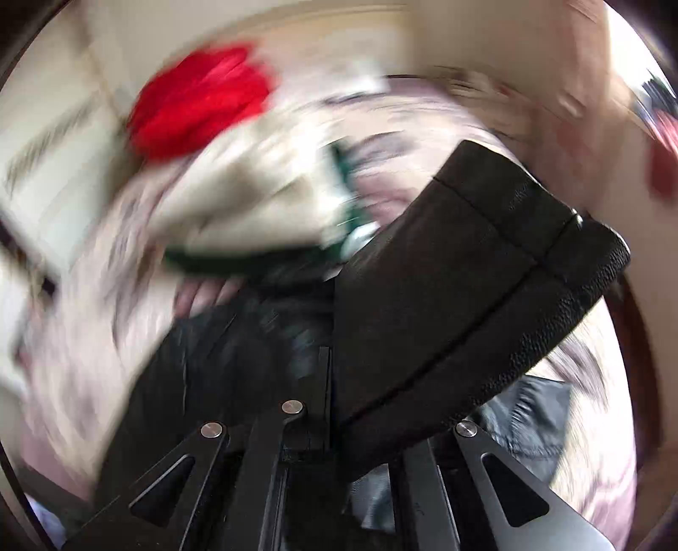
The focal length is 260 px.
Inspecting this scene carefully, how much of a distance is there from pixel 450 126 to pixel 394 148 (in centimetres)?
26.1

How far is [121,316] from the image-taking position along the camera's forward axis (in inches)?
14.20

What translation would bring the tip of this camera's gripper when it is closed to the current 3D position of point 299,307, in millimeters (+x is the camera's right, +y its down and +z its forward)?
(-44, -15, 166)

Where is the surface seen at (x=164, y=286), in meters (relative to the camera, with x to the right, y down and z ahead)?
(-0.299, -0.003, 0.382)

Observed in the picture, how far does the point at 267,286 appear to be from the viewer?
1.045 ft

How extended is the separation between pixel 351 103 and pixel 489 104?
2.391ft

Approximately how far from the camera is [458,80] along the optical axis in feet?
3.184

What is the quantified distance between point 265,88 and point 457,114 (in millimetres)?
697

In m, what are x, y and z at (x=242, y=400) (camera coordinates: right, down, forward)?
(-0.097, 0.114, 0.235)

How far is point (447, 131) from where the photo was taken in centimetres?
59.5

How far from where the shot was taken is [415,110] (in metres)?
0.721

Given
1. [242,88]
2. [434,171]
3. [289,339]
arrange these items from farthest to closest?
[242,88] → [434,171] → [289,339]

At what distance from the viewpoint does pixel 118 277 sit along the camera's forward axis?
0.433 meters

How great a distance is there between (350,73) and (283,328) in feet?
3.992

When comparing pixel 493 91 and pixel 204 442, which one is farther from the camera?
pixel 493 91

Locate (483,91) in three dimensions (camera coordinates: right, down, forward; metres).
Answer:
(0.739, -0.996, 0.887)

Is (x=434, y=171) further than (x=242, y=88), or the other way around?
(x=242, y=88)

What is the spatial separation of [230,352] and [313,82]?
1.183 m

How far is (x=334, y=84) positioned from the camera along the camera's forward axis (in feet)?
2.868

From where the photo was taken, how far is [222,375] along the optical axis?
0.260 m

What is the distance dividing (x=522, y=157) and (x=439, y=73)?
0.670 meters

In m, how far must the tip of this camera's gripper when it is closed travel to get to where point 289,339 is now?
0.152

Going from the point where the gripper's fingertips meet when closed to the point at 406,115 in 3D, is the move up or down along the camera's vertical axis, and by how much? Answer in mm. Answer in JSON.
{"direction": "up", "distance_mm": 590}

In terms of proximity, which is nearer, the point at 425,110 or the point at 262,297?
the point at 262,297

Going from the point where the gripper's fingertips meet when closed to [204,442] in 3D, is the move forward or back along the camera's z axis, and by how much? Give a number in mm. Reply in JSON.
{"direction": "back", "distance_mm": 72}

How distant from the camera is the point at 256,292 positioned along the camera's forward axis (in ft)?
1.041

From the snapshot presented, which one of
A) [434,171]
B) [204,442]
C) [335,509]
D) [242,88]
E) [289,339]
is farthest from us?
[242,88]
